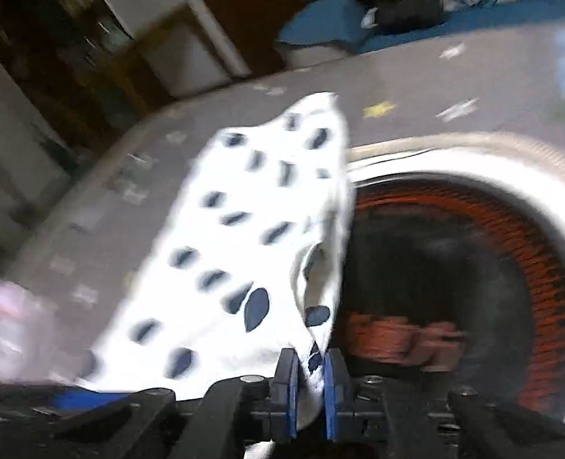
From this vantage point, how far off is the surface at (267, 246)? 0.27 metres.
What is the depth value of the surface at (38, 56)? 3.55 metres.
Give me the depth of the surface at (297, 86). 0.47 metres.
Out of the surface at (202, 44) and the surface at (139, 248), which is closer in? The surface at (139, 248).
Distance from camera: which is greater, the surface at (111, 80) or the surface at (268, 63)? The surface at (268, 63).
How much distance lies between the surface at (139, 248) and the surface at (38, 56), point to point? 4.29 metres.
